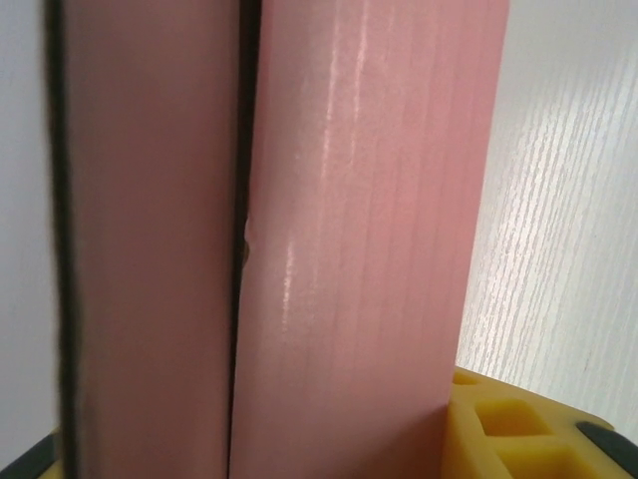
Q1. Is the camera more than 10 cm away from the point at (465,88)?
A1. no

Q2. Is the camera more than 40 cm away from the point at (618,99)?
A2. no

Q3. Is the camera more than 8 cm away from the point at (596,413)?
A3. yes

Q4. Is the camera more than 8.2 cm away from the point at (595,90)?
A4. yes

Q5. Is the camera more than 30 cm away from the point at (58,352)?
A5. no

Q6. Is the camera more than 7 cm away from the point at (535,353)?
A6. yes

